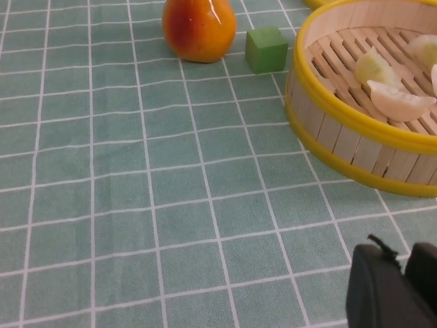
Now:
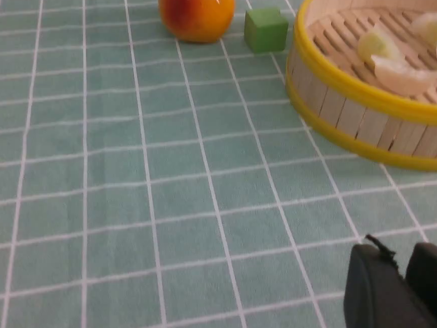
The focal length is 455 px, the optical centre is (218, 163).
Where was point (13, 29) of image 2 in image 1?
[20, 48]
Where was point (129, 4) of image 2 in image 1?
[134, 21]
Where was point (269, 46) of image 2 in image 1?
[269, 66]
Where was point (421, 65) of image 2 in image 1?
[417, 88]
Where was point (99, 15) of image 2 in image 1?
[104, 33]
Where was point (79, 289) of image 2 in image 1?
[88, 318]
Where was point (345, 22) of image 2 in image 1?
[343, 43]
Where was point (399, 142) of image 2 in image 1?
[393, 169]
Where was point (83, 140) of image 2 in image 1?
[90, 164]
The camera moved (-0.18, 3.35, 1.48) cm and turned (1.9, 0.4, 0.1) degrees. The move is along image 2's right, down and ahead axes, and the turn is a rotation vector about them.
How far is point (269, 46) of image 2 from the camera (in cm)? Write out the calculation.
Same point in image 1: (269, 66)
Lens distortion: small
With the camera's turn undone = (269, 66) rotated by (-1.9, -0.4, -0.1) degrees = (265, 82)
Shift in y = 82 - 46 = 36 px
Pixels from centre = 82 - 163 = -81 px
Depth = (focal length · move down - pixels from centre · move ahead) / shift = (455 · 3.35 - (-81) · 1.48) / 36 = (1524.25 - (-119.88)) / 36 = 1644.13 / 36 = 45.7 cm
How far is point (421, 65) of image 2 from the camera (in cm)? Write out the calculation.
Same point in image 1: (417, 88)
Lens distortion: small
With the camera's turn undone = (417, 88) rotated by (-1.9, -0.4, -0.1) degrees = (412, 103)
Shift in y = 103 - 65 = 38 px
Pixels from centre = 103 - 163 = -60 px
Depth = (focal length · move down - pixels from centre · move ahead) / shift = (455 · 3.35 - (-60) · 1.48) / 38 = (1524.25 - (-88.8)) / 38 = 1613.05 / 38 = 42.4 cm
